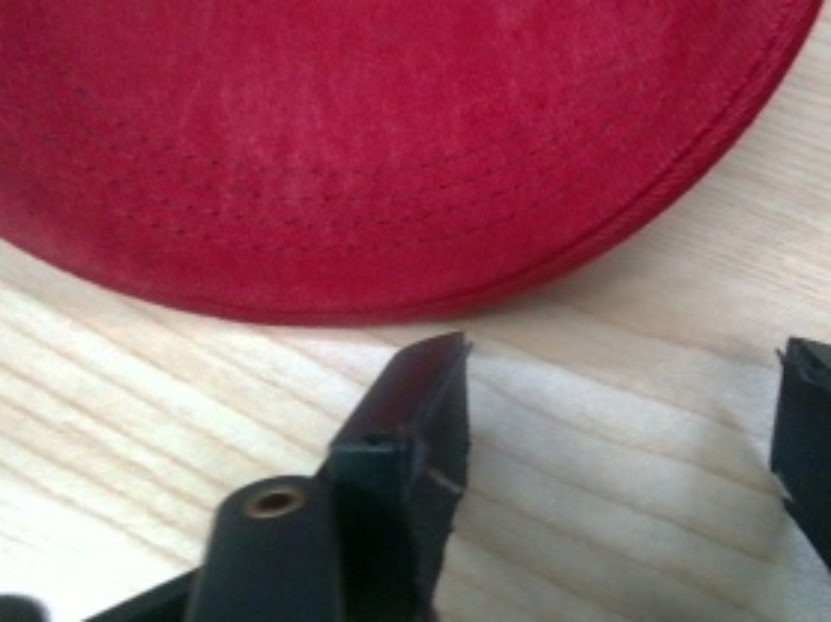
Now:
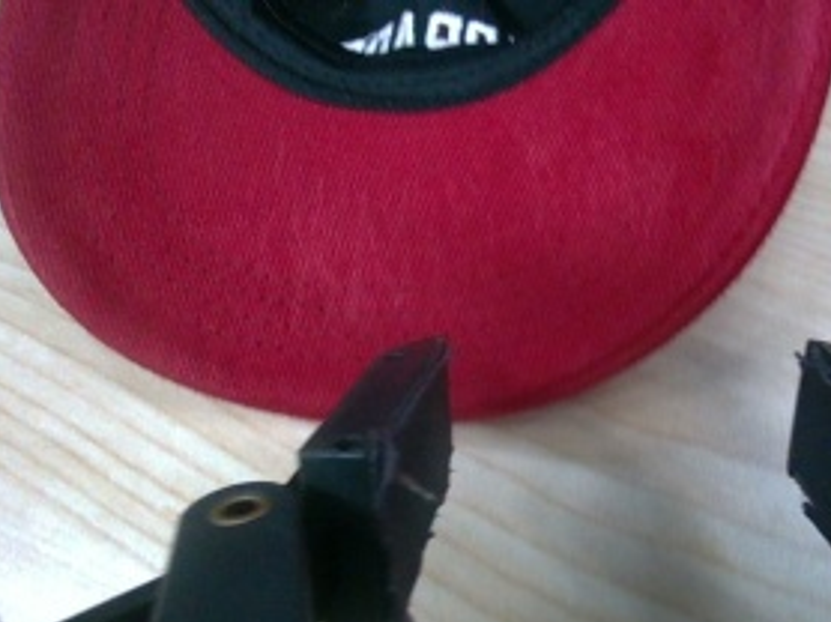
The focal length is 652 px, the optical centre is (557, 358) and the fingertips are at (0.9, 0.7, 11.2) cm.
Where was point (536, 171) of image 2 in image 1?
[509, 34]
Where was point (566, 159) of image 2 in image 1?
[544, 16]
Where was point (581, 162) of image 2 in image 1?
[562, 19]
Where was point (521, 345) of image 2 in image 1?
[490, 222]
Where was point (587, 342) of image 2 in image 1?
[564, 219]
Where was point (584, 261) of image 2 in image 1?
[567, 128]
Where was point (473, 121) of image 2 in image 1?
out of view
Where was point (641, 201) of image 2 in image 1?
[631, 57]
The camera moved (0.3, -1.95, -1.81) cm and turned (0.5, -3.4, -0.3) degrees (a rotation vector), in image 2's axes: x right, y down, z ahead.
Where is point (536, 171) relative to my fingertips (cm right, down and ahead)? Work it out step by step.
Same point in image 1: (509, 34)
Lens distortion: small
Corrected for the turn = (509, 34) rotated by (-0.5, 3.4, 0.3) degrees = (550, 42)
Shift in y = 42 - 171 = -129 px
Pixels from centre = 42 - 358 = -316 px
Depth = (focal length × move down - pixels from centre × move ahead) / shift = (652 × (-1.95) - (-316) × (-1.81)) / (-129) = (-1271.4 - 571.96) / (-129) = -1843.36 / (-129) = 14.3 cm
Right of the camera = (x - centre x) × depth / focal length = (536 - 557) × 14.3 / 652 = -0.5 cm
Down from the camera = (y - centre y) × depth / focal length = (171 - 358) × 14.3 / 652 = -4.1 cm
Offset = (right, down, depth) - fingertips = (-0.5, -4.1, 14.3) - (0.9, 0.7, 11.2) = (-1.4, -4.8, 3.1) cm
Would closing now pinch that exact spot? no
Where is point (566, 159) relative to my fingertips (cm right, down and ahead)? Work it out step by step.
Same point in image 1: (544, 16)
Lens distortion: small
Corrected for the turn = (544, 16) rotated by (-0.5, 3.4, 0.3) degrees = (584, 23)
Shift in y = 23 - 159 = -136 px
Pixels from centre = 23 - 358 = -335 px
Depth = (focal length × move down - pixels from centre × move ahead) / shift = (652 × (-1.95) - (-335) × (-1.81)) / (-136) = (-1271.4 - 606.35) / (-136) = -1877.75 / (-136) = 13.8 cm
Right of the camera = (x - centre x) × depth / focal length = (566 - 557) × 13.8 / 652 = 0.2 cm
Down from the camera = (y - centre y) × depth / focal length = (159 - 358) × 13.8 / 652 = -4.2 cm
Offset = (right, down, depth) - fingertips = (0.2, -4.2, 13.8) - (0.9, 0.7, 11.2) = (-0.7, -4.9, 2.6) cm
Would closing now pinch that exact spot? no
